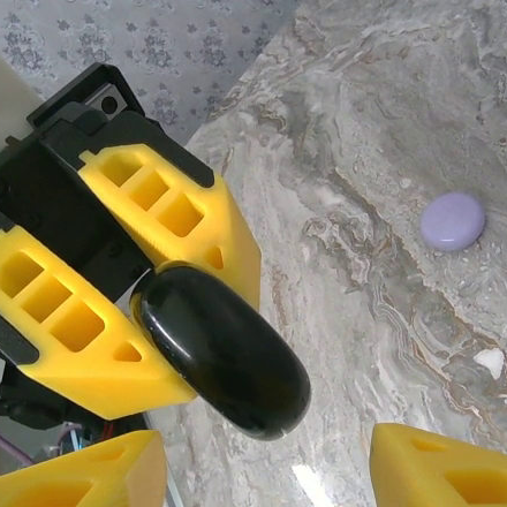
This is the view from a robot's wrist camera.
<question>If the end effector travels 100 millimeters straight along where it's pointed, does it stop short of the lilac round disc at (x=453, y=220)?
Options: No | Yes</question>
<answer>Yes</answer>
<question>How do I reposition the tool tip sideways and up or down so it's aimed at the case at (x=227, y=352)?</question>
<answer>8 millimeters left, then 17 millimeters up</answer>
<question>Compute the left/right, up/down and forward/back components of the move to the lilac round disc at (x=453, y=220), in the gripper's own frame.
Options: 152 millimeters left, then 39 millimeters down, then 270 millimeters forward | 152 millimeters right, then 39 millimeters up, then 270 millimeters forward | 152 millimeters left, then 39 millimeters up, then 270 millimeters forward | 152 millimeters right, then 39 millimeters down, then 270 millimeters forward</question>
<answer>152 millimeters right, then 39 millimeters down, then 270 millimeters forward</answer>
